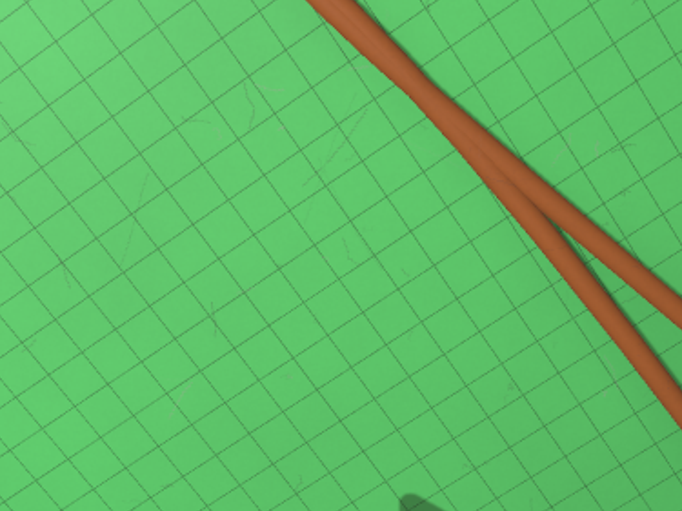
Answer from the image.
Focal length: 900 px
Depth of the spot at pixel 75,126 from the viewer? (Unit: cm) Digits only. 16.1
Depth of the spot at pixel 104,388 from the viewer? (Unit: cm) Digits only. 17.5
Depth of the spot at pixel 642,188 from the viewer? (Unit: cm) Digits only. 17.0
Depth of the spot at pixel 666,379 from the viewer? (Unit: cm) Digits only. 17.6
Depth of the spot at pixel 157,82 from the viewer? (Unit: cm) Digits only. 15.9
Depth of the spot at pixel 310,508 from the viewer? (Unit: cm) Digits only. 18.4
